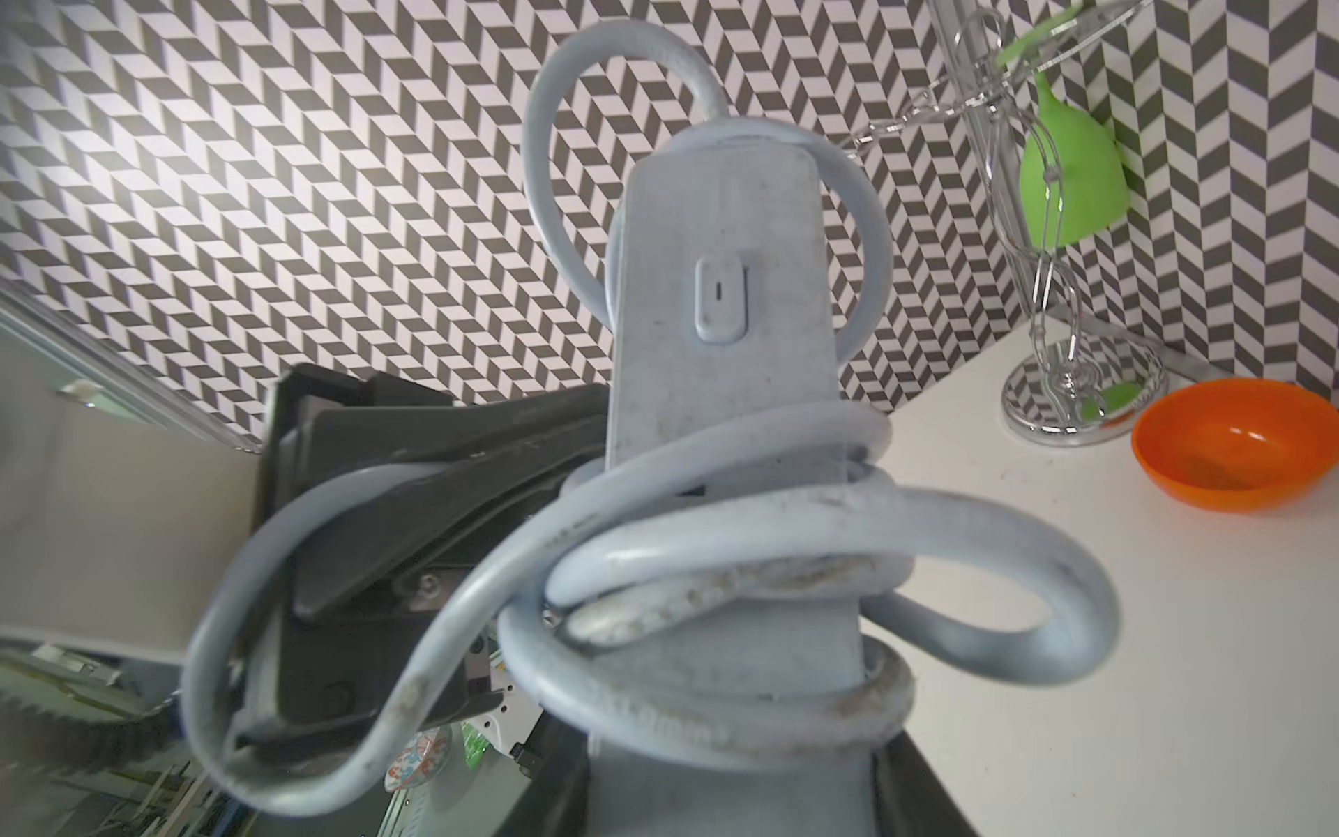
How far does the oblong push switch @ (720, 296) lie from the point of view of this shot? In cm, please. 8.4 centimeters
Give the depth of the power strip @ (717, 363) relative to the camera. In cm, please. 8.2 centimeters
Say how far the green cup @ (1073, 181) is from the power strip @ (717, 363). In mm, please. 524 millimeters
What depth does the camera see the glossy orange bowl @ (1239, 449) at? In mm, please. 381 millimeters
